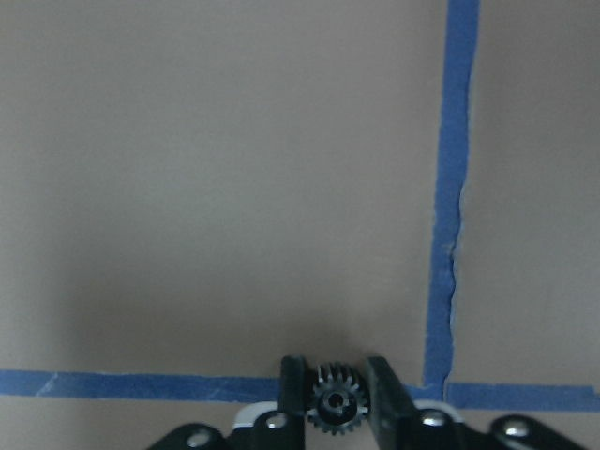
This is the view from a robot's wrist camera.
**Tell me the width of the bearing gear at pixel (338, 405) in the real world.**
1.7 centimeters

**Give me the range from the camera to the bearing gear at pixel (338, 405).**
13.8 centimeters

